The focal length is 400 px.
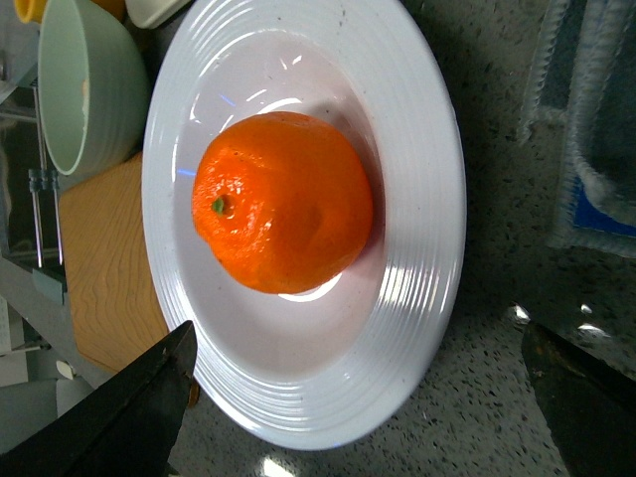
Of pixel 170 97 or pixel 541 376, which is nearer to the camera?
pixel 541 376

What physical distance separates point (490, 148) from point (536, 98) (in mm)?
22

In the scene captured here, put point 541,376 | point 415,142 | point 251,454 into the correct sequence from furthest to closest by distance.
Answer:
point 251,454 > point 415,142 > point 541,376

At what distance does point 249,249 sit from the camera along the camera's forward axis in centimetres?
14.0

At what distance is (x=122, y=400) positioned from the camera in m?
0.070

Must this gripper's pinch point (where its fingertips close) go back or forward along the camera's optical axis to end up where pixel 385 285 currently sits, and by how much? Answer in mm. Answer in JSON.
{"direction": "forward", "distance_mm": 39}

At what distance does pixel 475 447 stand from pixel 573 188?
0.105 metres

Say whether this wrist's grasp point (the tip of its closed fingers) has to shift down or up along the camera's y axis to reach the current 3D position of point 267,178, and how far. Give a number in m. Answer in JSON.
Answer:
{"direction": "up", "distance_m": 0.045}

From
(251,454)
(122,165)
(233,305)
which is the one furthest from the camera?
(122,165)

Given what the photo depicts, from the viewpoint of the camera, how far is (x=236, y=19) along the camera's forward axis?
19.1 cm

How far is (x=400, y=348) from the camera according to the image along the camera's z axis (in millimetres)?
134

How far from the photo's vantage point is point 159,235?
0.255 metres

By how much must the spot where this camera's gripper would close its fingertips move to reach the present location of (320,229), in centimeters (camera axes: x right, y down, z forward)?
(-0.7, -2.7, 3.9)

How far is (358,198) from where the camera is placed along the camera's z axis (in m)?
0.149

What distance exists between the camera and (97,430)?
0.208ft

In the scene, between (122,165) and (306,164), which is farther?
(122,165)

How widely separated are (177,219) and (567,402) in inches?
8.63

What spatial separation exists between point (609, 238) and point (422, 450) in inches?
4.60

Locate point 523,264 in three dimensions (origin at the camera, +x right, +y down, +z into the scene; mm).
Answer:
(71, 7, 136)

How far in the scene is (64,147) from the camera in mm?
333

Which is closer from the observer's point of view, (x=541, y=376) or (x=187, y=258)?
(x=541, y=376)

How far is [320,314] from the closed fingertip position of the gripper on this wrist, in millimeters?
91

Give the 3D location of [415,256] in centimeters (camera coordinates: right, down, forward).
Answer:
(3.2, 0.4, 12.9)

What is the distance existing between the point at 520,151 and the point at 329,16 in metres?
0.086

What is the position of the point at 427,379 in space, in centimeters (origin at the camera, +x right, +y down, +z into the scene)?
(4.7, 5.8, 16.8)

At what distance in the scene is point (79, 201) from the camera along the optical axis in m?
0.423

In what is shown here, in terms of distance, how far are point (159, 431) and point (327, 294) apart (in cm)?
11.6
